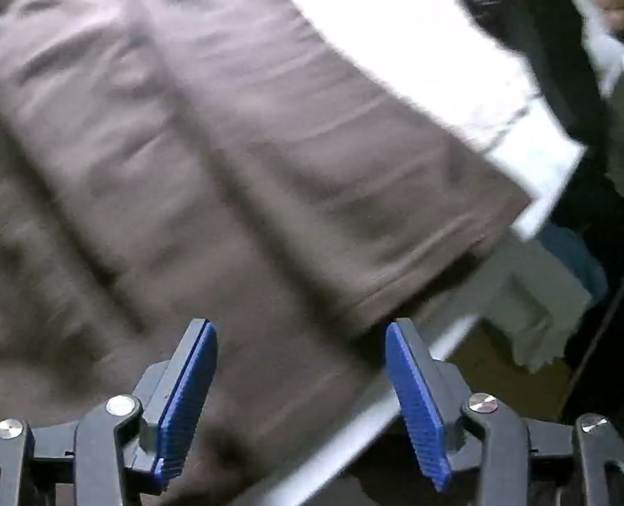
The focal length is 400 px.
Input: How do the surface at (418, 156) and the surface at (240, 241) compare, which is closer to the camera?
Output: surface at (240, 241)
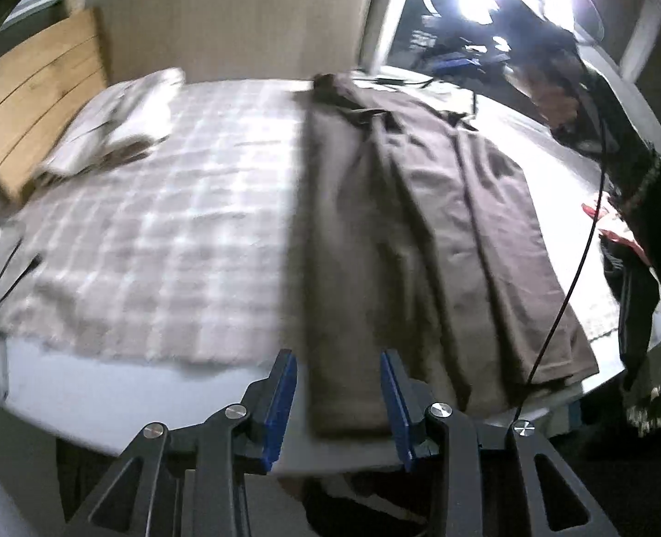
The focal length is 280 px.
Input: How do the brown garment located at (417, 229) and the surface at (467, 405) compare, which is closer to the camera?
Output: surface at (467, 405)
